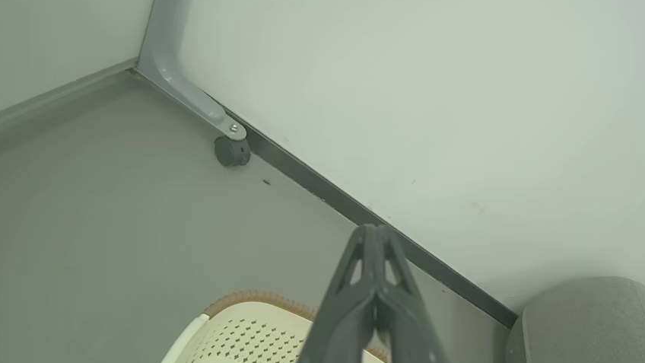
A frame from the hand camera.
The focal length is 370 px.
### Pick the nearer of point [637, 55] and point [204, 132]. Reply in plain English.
Of point [637, 55] and point [204, 132], the one in front from the camera's view is point [637, 55].

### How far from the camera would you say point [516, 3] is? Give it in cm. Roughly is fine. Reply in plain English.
The distance from the camera to point [516, 3] is 50 cm.

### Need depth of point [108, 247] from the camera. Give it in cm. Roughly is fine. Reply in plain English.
In this image, the depth of point [108, 247] is roughly 53 cm.

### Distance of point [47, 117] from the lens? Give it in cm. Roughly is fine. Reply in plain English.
Point [47, 117] is at a depth of 57 cm.

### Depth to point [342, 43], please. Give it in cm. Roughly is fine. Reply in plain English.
The z-distance from the camera to point [342, 43] is 62 cm.

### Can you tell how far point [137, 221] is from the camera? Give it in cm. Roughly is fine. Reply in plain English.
The camera sees point [137, 221] at a depth of 58 cm.

